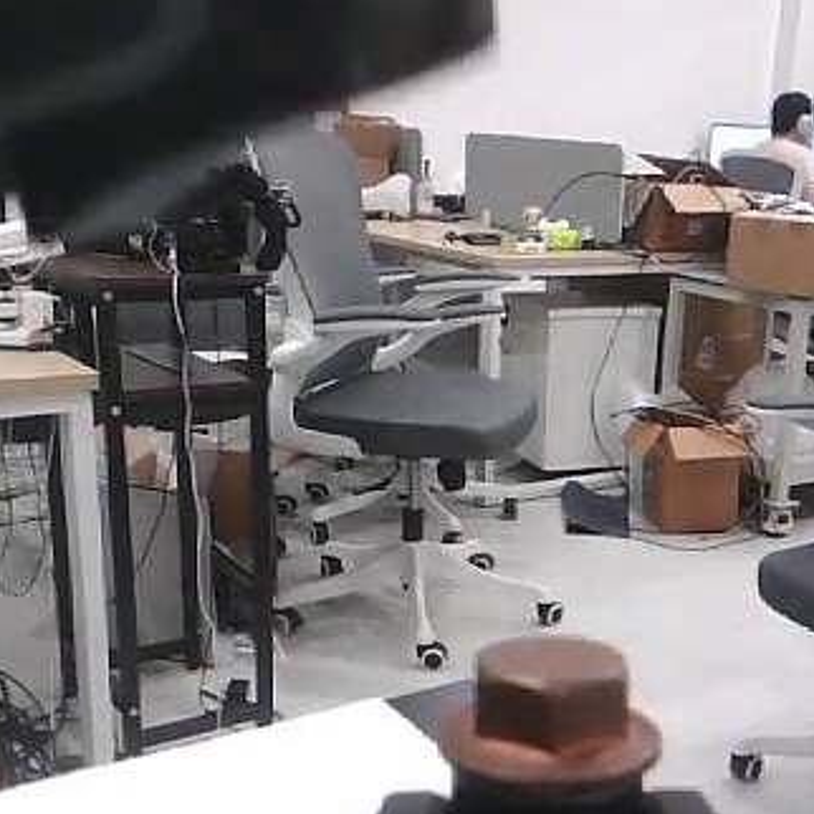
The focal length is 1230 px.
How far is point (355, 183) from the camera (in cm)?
267.8
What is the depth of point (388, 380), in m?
2.741
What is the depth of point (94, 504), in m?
1.759
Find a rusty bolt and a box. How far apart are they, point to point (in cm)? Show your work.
Rusty bolt: pixel (549, 721), depth ≈ 10.7 cm
Box: pixel (779, 254), depth ≈ 314.9 cm
Gap across the image ≈ 95.3 cm
Depth gap = 314.9 − 10.7 = 304.2 cm
Total distance = √(gap across the image² + depth gap²) = √(95.3² + 304.2²) = 318.8 cm
